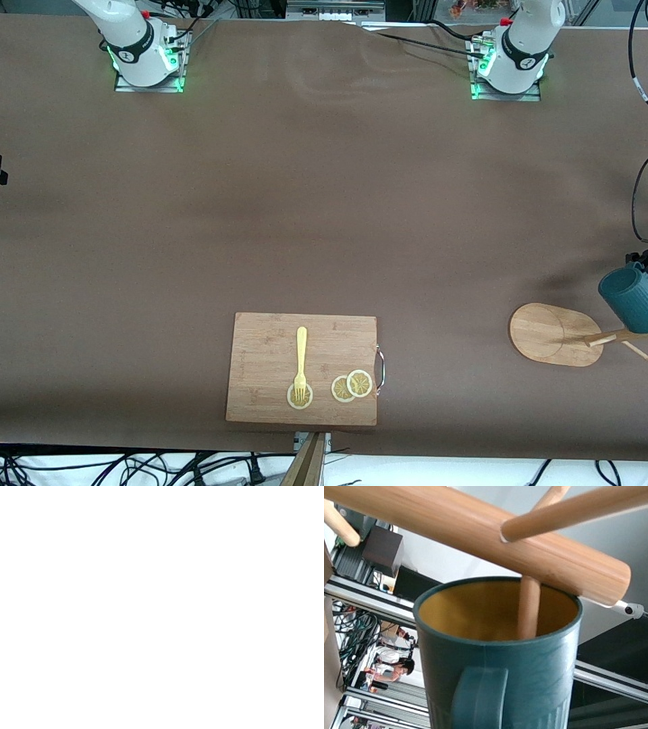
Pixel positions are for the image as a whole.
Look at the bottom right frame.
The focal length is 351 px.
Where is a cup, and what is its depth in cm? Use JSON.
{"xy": [518, 675], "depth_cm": 13.6}
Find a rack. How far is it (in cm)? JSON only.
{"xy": [438, 503], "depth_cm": 14.5}
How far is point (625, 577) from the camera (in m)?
0.170
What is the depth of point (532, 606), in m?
0.170
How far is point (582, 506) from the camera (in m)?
0.116
